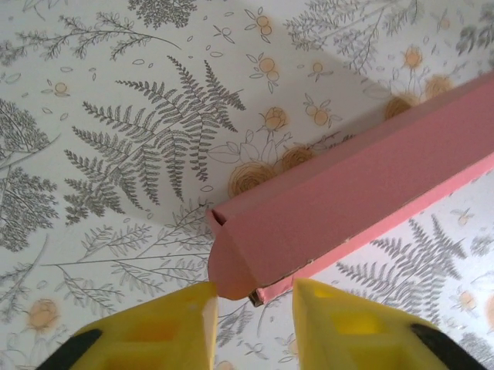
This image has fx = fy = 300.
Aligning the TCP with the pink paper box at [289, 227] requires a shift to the right.
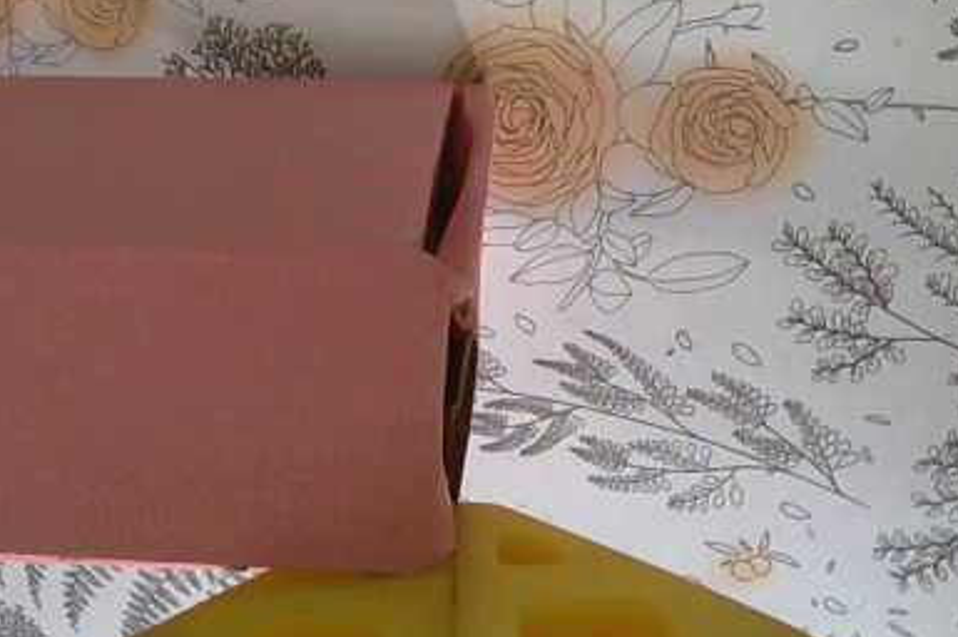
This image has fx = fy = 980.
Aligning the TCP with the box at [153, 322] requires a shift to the left.
